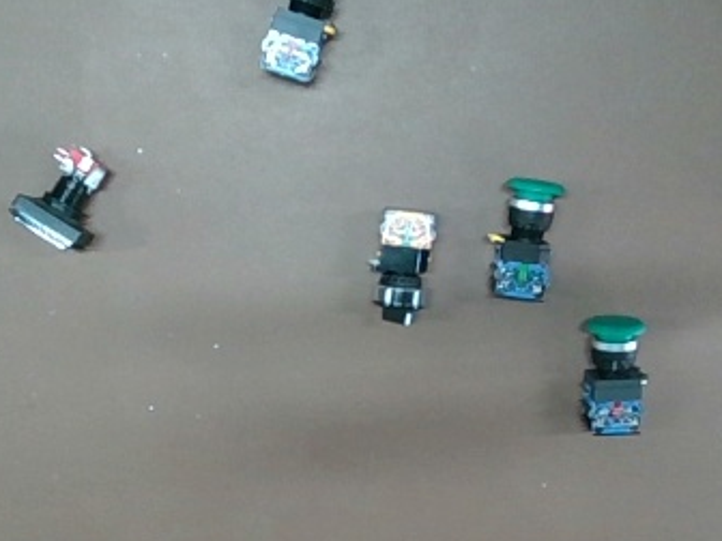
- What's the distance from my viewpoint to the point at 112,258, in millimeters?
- 583 millimeters
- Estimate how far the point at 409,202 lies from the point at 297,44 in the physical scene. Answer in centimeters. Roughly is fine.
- 13 centimeters
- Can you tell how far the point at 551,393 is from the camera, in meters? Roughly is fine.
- 0.60 meters
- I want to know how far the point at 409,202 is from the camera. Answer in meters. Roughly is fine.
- 0.58 meters
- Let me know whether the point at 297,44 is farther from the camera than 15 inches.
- yes
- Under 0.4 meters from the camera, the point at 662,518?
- no
